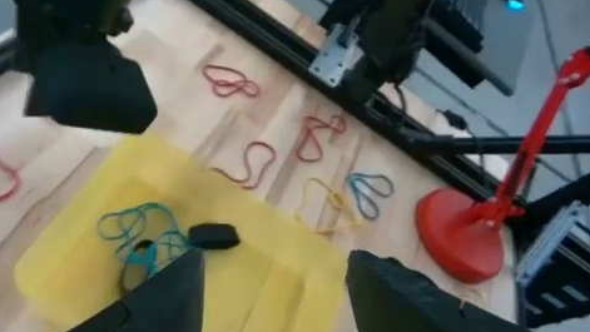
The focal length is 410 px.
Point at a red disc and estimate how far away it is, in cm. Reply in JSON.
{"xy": [461, 243], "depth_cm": 57.1}
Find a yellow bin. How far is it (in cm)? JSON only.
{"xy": [276, 278], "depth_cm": 44.5}
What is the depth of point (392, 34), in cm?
53.6
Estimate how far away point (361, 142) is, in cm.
63.6
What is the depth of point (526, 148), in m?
0.532
